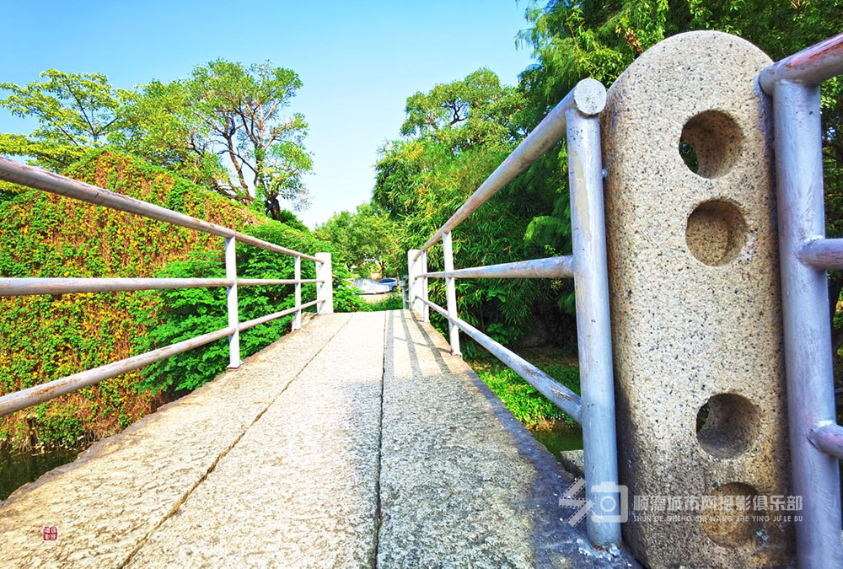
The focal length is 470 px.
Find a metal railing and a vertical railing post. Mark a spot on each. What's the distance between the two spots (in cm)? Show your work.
Metal railing: at (587, 292), depth ≈ 95.2 cm
Vertical railing post: at (593, 329), depth ≈ 95.0 cm
Offset across the image ≈ 7.7 cm
Depth offset = 95.2 − 95.0 = 0.2 cm
Distance = √(offset across the image² + depth offset²) = √(7.7² + 0.2²) = 7.7 cm
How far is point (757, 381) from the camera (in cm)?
87.9
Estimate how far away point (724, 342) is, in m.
0.888
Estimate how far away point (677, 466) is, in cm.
88.7
